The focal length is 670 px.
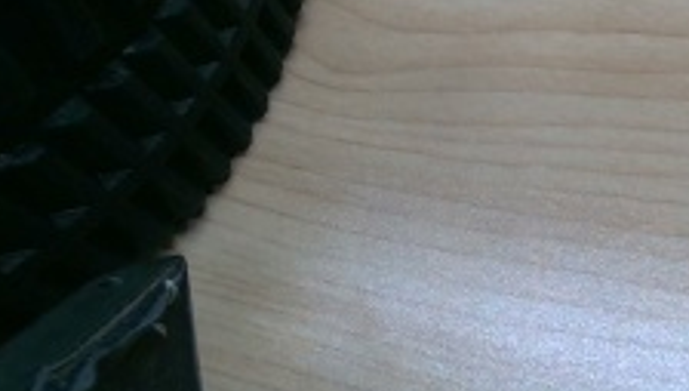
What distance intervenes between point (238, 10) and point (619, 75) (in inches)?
3.00

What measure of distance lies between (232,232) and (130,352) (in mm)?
62

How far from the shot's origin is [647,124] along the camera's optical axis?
124 millimetres

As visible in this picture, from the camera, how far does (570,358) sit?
106 millimetres

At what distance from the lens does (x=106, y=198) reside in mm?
115

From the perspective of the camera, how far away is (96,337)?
0.233ft

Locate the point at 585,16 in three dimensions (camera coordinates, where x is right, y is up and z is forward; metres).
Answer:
(0.052, 0.039, 0.141)

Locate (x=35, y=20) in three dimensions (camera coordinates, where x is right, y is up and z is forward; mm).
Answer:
(-41, 24, 101)

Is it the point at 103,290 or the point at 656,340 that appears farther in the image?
the point at 656,340

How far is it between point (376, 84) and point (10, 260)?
0.076m

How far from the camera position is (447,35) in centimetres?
14.8

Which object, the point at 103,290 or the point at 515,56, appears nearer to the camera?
the point at 103,290

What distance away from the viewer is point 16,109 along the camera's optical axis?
10.2 cm

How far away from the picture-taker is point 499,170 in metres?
0.127

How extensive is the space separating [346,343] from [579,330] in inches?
1.59

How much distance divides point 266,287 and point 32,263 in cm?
3.8

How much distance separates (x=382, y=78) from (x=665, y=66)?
59mm

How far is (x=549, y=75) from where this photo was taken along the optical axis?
135 millimetres

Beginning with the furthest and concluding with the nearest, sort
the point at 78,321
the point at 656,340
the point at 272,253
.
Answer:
the point at 272,253 → the point at 656,340 → the point at 78,321

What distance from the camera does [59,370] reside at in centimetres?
6.6

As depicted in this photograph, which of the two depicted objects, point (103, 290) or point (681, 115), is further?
point (681, 115)

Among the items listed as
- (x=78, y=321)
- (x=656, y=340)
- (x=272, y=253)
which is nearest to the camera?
(x=78, y=321)

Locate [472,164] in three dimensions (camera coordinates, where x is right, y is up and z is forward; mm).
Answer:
(25, 6, 129)
